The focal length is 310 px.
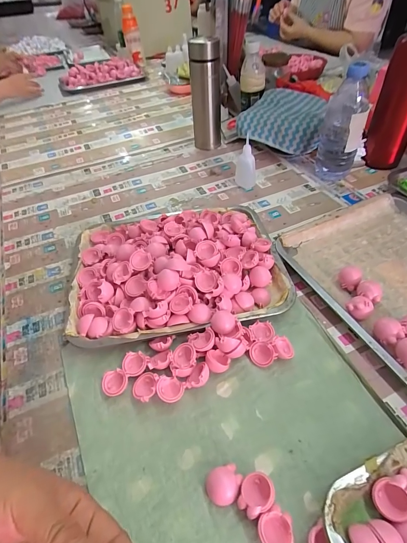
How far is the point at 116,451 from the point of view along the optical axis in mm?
316

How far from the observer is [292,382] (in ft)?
1.165

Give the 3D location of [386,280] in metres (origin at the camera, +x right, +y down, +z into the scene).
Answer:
(0.261, 0.013, 0.447)

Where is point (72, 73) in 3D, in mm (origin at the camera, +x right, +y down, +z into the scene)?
(-506, -762, 1212)

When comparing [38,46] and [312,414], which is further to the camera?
[38,46]

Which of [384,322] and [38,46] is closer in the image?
[384,322]

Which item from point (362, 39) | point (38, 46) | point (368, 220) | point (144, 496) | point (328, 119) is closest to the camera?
point (144, 496)

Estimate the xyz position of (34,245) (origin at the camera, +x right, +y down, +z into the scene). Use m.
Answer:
(-0.292, -0.045, 0.544)

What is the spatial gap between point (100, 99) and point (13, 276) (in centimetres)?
82.5

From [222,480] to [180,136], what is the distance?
0.757m

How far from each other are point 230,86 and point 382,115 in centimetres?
42.7

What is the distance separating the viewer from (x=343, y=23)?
4.137 ft

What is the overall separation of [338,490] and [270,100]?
0.716 m

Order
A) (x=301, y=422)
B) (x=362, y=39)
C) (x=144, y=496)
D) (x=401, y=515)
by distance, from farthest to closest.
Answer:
1. (x=362, y=39)
2. (x=301, y=422)
3. (x=144, y=496)
4. (x=401, y=515)

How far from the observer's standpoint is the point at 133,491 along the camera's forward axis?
291 millimetres

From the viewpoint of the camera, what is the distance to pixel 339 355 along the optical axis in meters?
0.374

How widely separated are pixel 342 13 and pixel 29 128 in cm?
124.4

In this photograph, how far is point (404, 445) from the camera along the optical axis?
28.3cm

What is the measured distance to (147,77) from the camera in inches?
46.56

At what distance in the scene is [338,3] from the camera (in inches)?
47.47

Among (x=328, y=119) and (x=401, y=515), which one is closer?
(x=401, y=515)

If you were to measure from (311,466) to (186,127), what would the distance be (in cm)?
80.7

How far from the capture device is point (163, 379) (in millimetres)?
349
